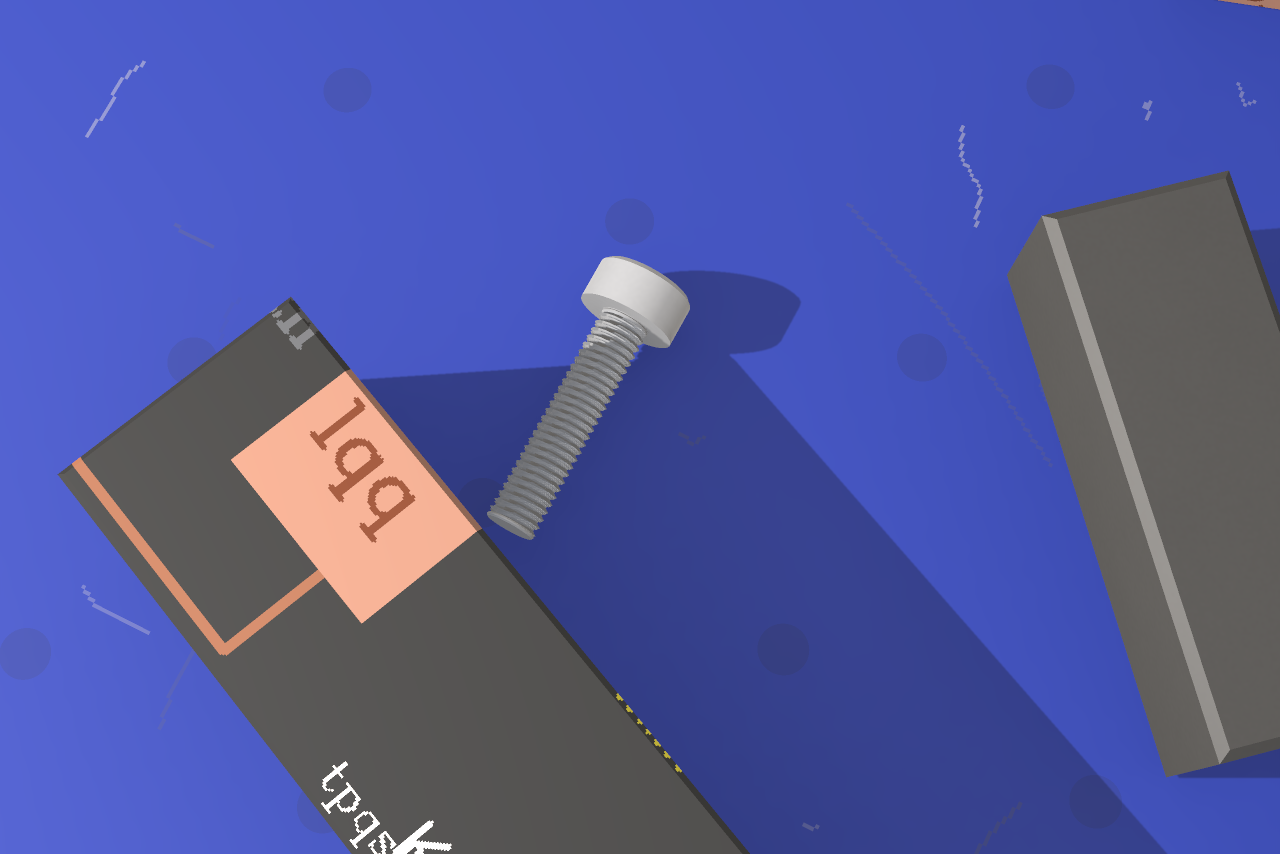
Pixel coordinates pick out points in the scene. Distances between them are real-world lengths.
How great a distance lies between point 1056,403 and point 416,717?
109 mm

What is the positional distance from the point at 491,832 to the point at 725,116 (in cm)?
12.4

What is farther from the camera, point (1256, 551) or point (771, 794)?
point (771, 794)

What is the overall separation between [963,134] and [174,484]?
0.445ft

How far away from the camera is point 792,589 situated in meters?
0.284

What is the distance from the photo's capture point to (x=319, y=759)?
236 millimetres

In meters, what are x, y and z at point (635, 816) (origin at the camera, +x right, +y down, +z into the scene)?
(-0.001, 0.048, 0.235)

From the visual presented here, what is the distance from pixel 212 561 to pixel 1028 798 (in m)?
0.122

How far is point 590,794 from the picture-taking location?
0.235 m

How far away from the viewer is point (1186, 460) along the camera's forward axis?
0.259m

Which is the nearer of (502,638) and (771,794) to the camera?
(502,638)

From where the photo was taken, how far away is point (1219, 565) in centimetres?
25.6

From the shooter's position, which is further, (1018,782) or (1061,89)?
(1061,89)

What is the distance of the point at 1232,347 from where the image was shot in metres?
0.263

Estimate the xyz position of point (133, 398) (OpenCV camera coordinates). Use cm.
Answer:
(-7.7, -0.4, 29.1)

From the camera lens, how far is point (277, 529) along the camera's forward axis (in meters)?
0.243

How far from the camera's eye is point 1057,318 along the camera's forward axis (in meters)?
0.274
